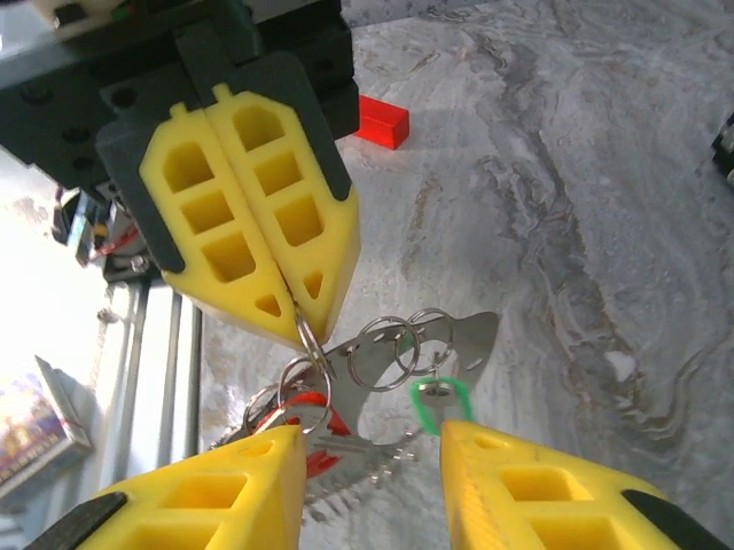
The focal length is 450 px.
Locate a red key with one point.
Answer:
(301, 406)

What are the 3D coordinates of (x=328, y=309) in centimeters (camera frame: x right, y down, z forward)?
(-1.0, 0.9, 11.1)

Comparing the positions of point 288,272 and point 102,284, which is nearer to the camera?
point 288,272

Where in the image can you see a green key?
[438, 401]

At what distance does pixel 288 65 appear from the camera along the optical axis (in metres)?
0.11

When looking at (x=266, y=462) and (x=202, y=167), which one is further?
(x=202, y=167)

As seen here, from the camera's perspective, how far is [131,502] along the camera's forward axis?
6.3 cm

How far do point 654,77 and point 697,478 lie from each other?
0.41 meters

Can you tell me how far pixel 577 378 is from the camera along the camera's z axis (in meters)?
0.30

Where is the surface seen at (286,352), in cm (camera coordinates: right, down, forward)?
(-6.1, 5.7, 33.3)

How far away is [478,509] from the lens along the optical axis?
2.51 inches

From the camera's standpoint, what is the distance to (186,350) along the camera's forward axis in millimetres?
343

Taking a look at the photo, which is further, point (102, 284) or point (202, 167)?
point (102, 284)

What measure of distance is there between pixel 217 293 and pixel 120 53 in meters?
0.06

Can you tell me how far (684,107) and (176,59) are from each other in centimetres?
51.0

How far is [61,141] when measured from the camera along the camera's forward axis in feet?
0.39

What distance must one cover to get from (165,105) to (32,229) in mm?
431

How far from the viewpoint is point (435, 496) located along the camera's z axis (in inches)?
10.55

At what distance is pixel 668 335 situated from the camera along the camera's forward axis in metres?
0.31
